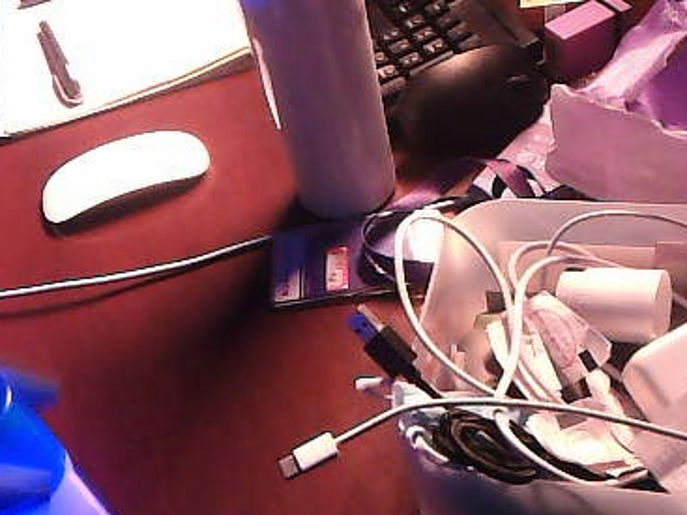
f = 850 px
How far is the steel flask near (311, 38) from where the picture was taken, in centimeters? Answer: roughly 45.2 centimeters
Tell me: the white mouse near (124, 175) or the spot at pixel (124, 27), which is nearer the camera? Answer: the white mouse near (124, 175)
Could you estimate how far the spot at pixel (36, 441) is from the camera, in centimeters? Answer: roughly 28.6 centimeters
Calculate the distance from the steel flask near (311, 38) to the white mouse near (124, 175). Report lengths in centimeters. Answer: roughly 20.4 centimeters
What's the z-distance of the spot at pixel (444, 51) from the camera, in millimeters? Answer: roughly 593 millimeters
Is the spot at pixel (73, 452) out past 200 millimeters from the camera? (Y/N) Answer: Y
